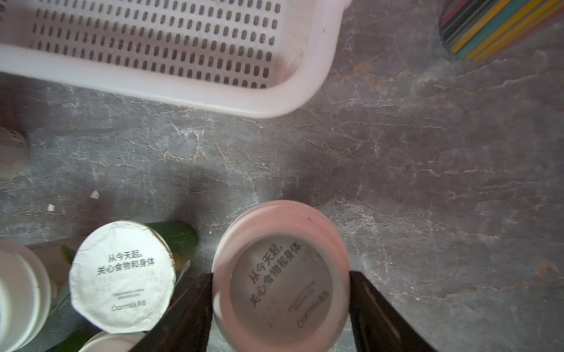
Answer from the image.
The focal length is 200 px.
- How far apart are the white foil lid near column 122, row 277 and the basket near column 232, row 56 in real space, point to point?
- 200 mm.
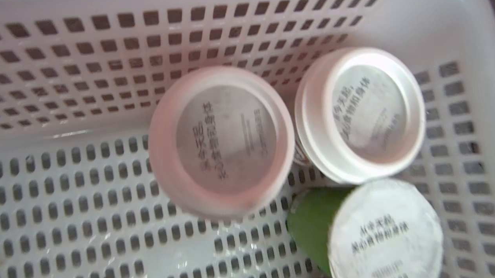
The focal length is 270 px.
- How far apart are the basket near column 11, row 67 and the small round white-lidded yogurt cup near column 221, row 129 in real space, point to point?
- 100 mm.
